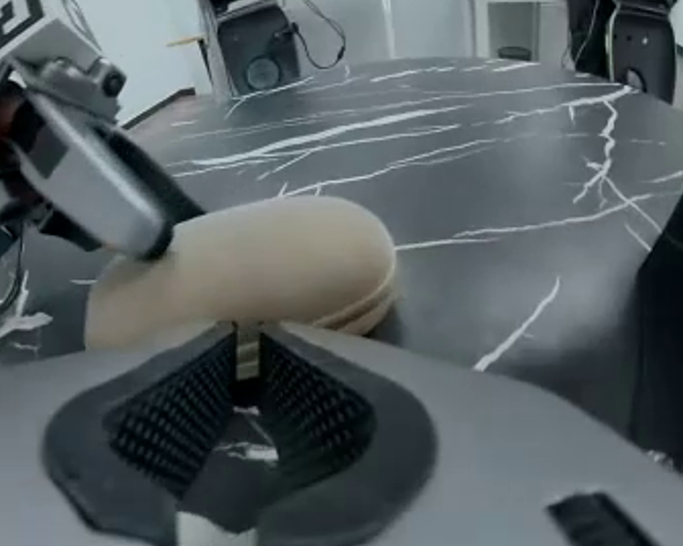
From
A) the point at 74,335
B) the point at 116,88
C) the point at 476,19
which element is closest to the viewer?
the point at 116,88

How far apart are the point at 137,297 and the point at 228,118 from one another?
14.39 inches

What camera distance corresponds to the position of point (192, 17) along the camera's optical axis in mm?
2093

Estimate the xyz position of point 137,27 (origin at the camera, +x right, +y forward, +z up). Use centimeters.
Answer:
(-192.0, 187.7, 236.0)

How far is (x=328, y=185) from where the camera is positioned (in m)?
0.249

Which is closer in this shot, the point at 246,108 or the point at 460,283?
the point at 460,283

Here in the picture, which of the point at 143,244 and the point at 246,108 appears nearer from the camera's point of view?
the point at 143,244

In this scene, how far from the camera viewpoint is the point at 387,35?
1972 millimetres

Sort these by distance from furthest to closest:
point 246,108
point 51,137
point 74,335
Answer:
point 246,108 > point 74,335 > point 51,137

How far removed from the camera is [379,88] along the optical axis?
0.376 metres

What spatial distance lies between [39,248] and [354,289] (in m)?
0.320

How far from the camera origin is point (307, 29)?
2042mm

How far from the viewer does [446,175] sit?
24.1 centimetres

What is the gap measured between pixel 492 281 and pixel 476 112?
0.712 ft

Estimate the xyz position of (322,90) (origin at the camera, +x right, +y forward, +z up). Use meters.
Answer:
(-0.017, 0.400, 0.265)

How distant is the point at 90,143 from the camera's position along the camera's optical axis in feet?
0.305

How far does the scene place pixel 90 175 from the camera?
90 millimetres

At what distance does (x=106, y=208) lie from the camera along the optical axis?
0.095 m

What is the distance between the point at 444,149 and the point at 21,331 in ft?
1.260

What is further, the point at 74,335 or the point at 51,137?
the point at 74,335

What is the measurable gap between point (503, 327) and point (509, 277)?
3.3cm

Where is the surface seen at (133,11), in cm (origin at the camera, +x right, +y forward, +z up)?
(-192.9, 175.7, 249.5)

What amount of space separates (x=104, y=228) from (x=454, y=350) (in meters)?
0.166
